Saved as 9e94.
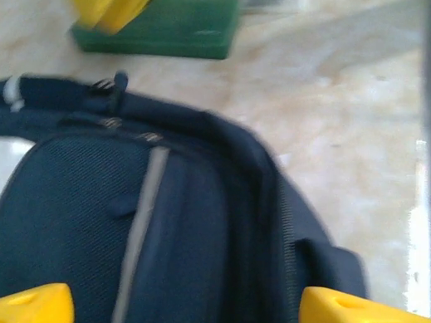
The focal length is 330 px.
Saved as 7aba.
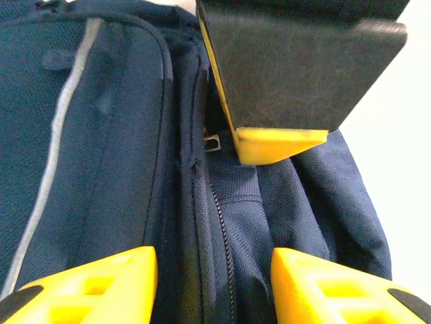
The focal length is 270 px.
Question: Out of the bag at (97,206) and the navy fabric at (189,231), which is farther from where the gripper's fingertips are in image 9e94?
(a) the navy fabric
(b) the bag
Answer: b

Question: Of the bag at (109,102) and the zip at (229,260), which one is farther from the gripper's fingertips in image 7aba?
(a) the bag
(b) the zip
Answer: a

